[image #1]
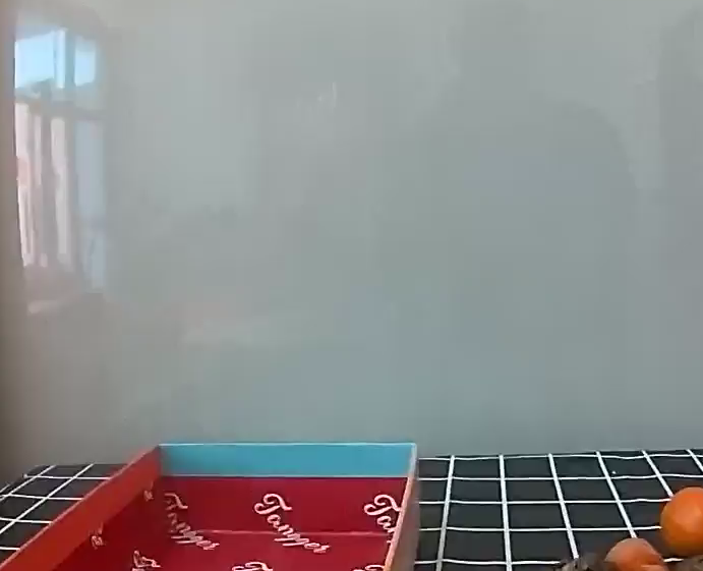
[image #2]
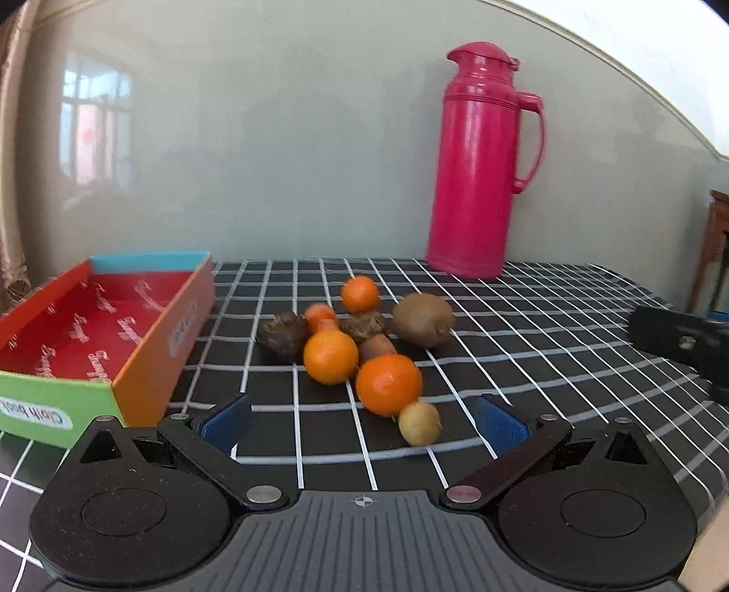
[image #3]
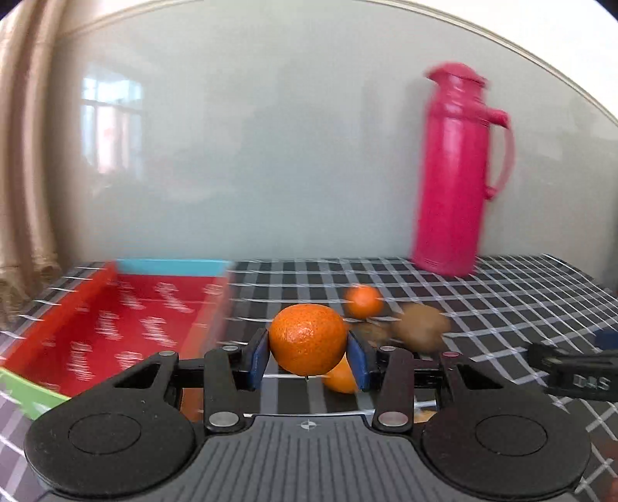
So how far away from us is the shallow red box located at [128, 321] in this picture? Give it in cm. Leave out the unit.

30.4

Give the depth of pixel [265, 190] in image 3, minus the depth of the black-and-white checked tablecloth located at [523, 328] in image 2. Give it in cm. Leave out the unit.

14.9

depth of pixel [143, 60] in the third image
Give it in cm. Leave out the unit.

39.1

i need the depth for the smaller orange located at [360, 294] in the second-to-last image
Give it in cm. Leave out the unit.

35.1

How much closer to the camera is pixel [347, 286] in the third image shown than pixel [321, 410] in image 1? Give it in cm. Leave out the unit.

23.5

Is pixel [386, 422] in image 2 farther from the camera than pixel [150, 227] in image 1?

nope

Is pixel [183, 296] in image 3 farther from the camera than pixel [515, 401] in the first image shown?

nope

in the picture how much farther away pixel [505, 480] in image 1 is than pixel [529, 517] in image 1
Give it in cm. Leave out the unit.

7.1

